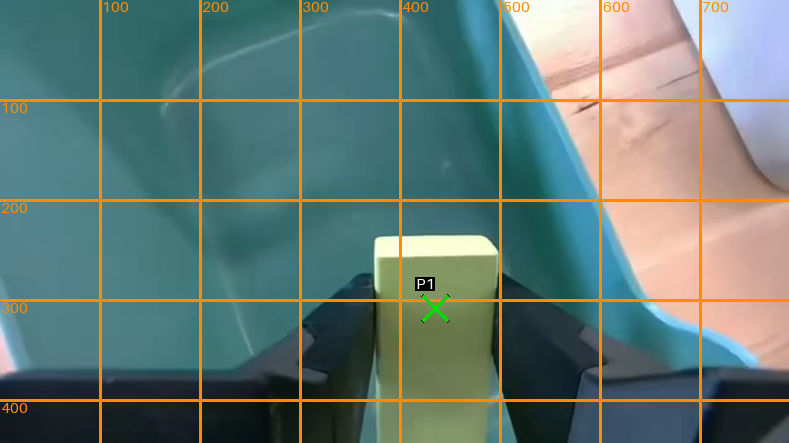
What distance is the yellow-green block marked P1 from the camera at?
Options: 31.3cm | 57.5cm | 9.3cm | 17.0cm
9.3cm
